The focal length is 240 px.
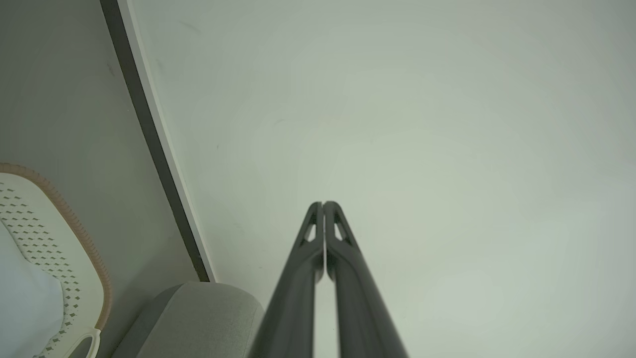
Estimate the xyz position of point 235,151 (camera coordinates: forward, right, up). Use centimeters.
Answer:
(65.9, -22.5, 10.2)

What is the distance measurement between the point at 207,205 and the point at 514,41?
88.8cm

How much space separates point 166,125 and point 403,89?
60.6 centimetres

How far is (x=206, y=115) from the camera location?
2.005 ft

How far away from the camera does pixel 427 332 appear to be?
41.65 inches

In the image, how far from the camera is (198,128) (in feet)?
2.064

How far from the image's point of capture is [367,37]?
509 mm

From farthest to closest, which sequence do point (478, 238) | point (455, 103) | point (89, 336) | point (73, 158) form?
1. point (478, 238)
2. point (455, 103)
3. point (73, 158)
4. point (89, 336)

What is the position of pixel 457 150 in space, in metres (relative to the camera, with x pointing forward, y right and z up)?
(0.625, 0.363, 0.100)

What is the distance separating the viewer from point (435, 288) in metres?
0.899

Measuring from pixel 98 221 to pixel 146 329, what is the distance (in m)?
0.282

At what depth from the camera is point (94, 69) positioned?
493 mm

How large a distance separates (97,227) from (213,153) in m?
0.309

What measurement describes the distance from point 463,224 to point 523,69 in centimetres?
44.0

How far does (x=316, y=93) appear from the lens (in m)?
0.572

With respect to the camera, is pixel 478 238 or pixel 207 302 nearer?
pixel 207 302

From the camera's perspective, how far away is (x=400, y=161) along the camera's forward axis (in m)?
0.649

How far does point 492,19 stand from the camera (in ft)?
1.562

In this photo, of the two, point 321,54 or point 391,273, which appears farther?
point 391,273

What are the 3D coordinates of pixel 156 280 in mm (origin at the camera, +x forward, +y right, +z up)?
(703, -480, -272)

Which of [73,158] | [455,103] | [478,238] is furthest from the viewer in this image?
[478,238]

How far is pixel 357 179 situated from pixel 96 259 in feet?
1.887
